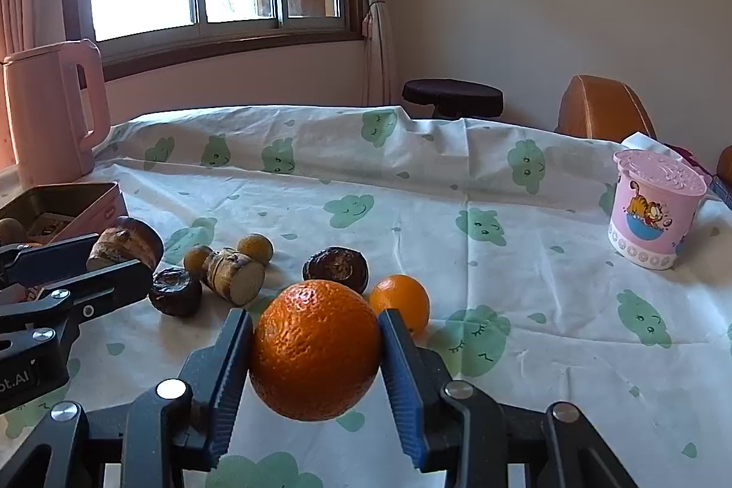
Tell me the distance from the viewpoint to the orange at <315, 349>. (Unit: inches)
The camera is 3.7 inches from the orange at <315, 349>.
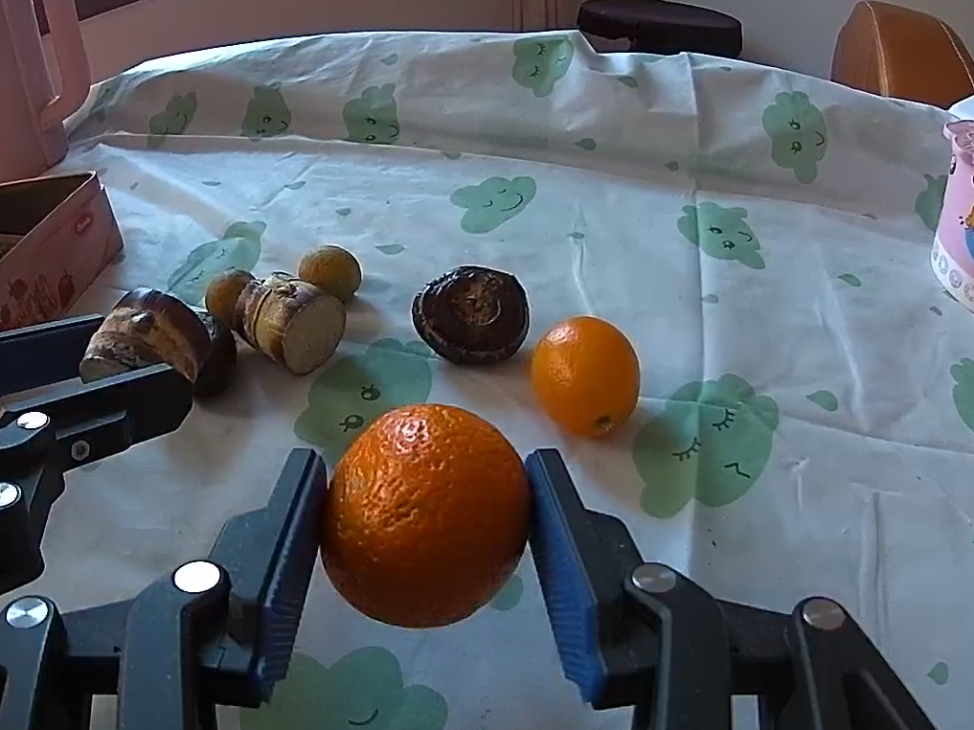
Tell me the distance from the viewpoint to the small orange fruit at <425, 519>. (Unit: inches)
The camera is 3.7 inches from the small orange fruit at <425, 519>.
